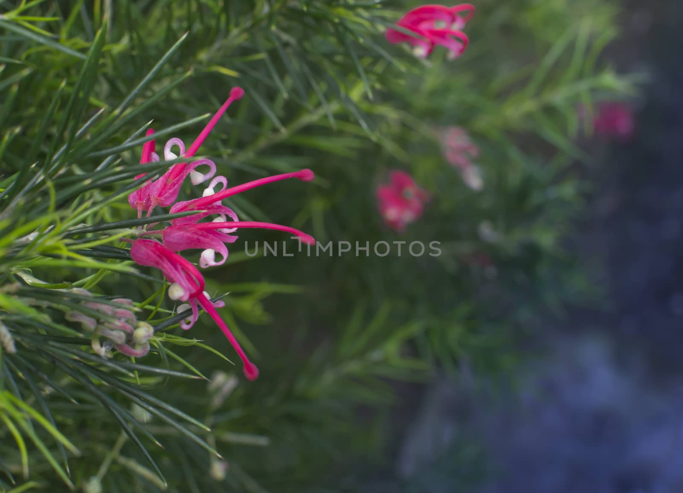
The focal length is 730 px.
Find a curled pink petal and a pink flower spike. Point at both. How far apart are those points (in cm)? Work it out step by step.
Curled pink petal: at (169, 265), depth ≈ 11.0 cm
Pink flower spike: at (243, 188), depth ≈ 11.2 cm
Difference in the image plane ≈ 1.6 cm
Depth difference = 11.2 − 11.0 = 0.2 cm
Straight-line distance = √(difference in the image plane² + depth difference²) = √(1.6² + 0.2²) = 1.6 cm
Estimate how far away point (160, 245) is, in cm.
11.1
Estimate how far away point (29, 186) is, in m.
0.11
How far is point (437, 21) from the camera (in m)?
0.16
